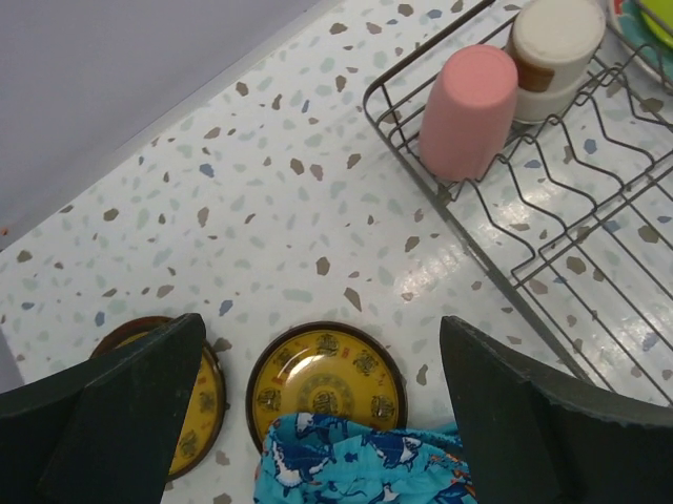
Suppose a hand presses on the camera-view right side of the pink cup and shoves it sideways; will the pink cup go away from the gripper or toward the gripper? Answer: Toward the gripper.
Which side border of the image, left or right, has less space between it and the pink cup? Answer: Right.
